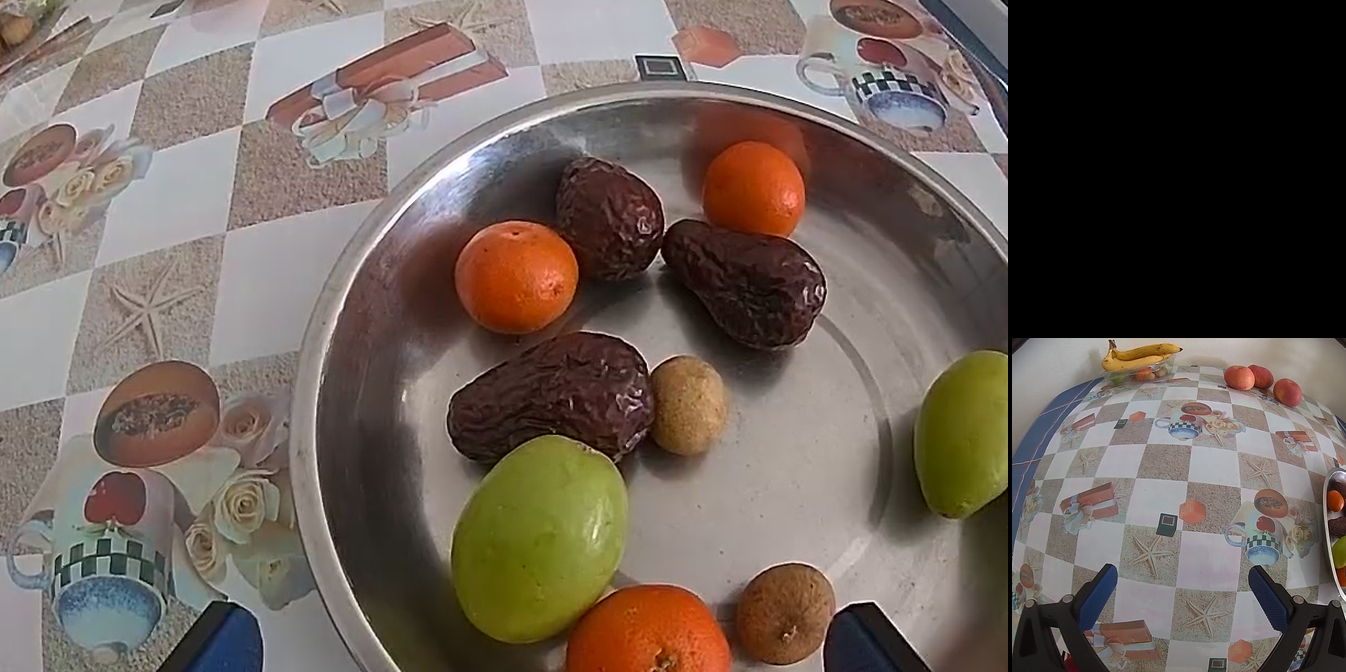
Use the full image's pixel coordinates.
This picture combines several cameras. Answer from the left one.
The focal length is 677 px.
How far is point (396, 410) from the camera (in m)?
0.20
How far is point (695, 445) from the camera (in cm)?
18.1
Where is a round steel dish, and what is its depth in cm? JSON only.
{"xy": [958, 234], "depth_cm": 19.3}
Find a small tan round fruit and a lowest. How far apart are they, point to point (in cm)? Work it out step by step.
Small tan round fruit: at (689, 405), depth ≈ 17.9 cm
Lowest: at (549, 396), depth ≈ 17.0 cm
Difference across the image ≈ 3.8 cm
Depth difference = 17.9 - 17.0 = 0.9 cm
Distance = √(difference across the image² + depth difference²) = √(3.8² + 0.9²) = 3.9 cm
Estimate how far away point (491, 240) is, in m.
0.19
